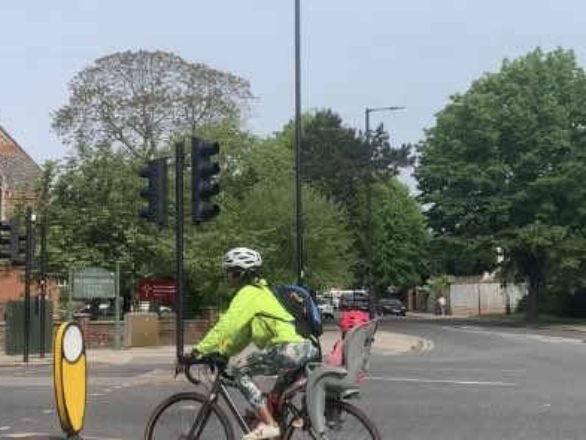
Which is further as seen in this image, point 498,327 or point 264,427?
point 498,327

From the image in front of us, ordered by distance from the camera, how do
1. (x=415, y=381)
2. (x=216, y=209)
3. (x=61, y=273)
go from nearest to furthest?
(x=216, y=209)
(x=415, y=381)
(x=61, y=273)

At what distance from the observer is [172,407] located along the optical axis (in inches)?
266

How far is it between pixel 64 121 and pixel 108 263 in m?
21.0

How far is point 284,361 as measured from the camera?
636 cm

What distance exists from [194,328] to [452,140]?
973 inches

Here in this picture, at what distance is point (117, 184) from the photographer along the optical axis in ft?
121

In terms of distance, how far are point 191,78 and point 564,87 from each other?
2112 cm

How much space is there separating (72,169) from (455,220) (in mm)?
23361

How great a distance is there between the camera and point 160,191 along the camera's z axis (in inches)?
544

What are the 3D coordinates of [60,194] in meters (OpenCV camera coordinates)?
(-9.64, -1.05, 38.39)

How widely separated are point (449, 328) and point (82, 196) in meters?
18.6

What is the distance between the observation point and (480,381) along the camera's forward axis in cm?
1665

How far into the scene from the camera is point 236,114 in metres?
55.5

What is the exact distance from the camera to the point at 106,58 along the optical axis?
54844 mm

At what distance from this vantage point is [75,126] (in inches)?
2159

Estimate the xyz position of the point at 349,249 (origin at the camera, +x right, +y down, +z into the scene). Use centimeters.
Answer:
(384, 203, 6374)

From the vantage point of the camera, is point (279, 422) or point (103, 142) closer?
point (279, 422)

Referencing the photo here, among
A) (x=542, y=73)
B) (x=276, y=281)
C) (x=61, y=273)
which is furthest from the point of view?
(x=542, y=73)

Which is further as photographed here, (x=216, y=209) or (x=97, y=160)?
(x=97, y=160)

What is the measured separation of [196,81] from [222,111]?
238 cm

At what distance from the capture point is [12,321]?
26518 mm

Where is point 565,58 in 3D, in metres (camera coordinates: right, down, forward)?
(15.19, -8.97, 52.75)
